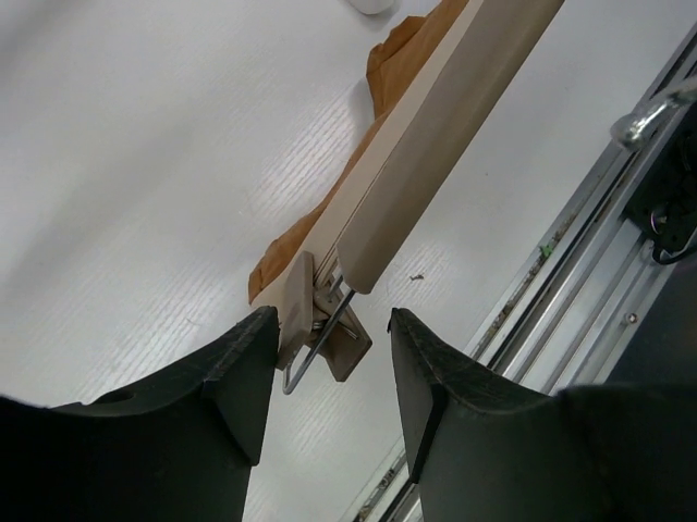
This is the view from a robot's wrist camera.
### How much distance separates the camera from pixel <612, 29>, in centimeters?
approx. 42.5 centimeters

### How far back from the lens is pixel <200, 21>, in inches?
approx. 13.2 inches

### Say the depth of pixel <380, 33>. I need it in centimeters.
approx. 36.9 centimeters

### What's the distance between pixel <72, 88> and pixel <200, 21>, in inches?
approx. 4.3 inches

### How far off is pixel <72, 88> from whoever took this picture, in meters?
approx. 0.313 meters

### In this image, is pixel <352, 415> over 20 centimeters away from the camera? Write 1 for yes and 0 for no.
1

